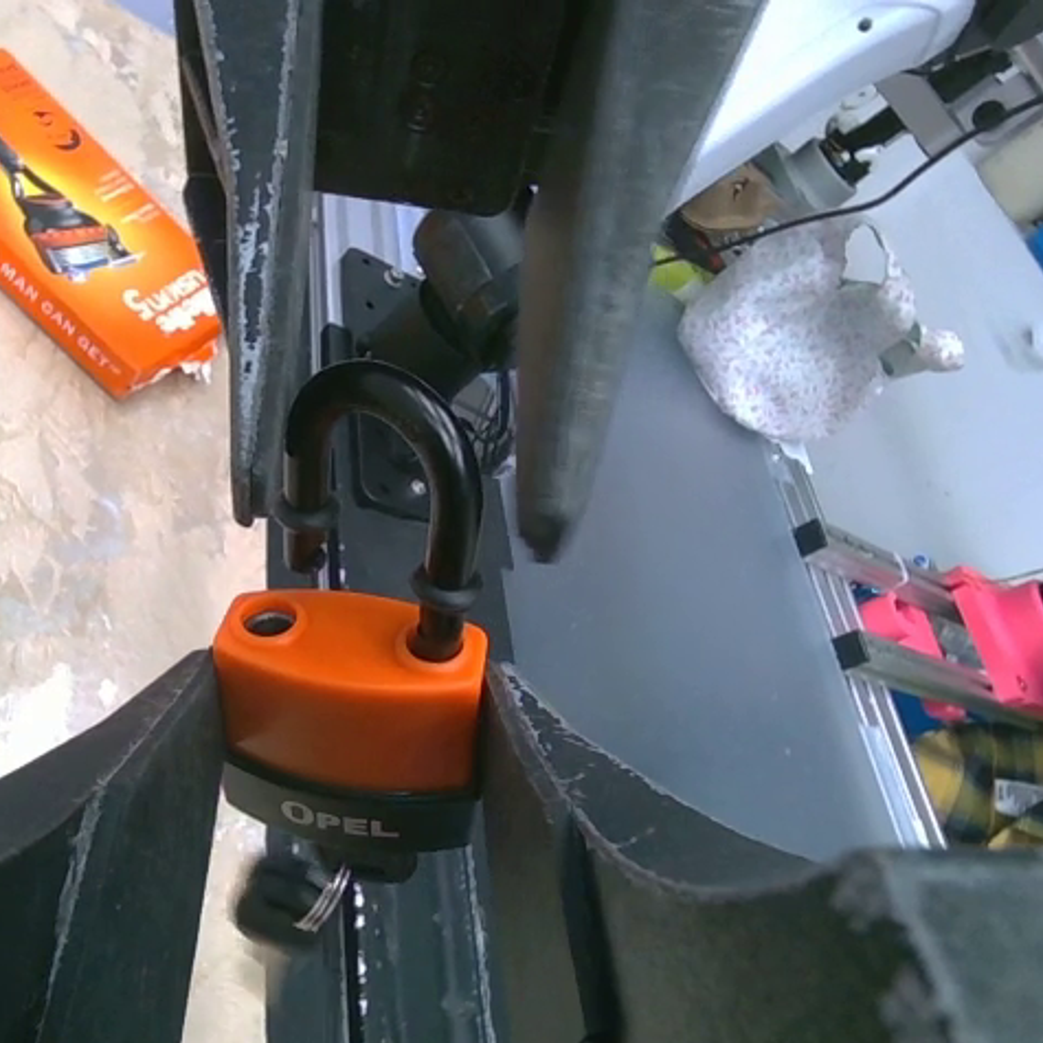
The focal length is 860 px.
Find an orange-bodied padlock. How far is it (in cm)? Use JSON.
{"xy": [348, 690], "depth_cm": 12.5}
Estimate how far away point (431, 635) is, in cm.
12.7
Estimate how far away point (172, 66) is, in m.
0.555
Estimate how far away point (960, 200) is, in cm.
245.0
